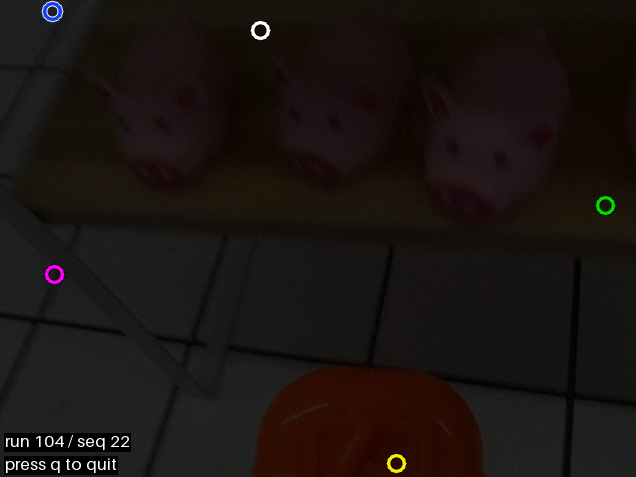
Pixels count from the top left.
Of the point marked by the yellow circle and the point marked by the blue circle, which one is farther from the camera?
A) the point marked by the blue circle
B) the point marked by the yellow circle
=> A
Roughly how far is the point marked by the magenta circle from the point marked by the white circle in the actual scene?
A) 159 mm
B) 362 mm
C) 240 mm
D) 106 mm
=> C
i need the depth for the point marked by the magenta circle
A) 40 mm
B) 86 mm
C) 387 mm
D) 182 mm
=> C
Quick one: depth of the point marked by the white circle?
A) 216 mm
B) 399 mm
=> A
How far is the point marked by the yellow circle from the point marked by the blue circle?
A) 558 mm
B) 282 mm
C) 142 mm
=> A
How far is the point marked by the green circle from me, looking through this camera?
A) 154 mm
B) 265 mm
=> A
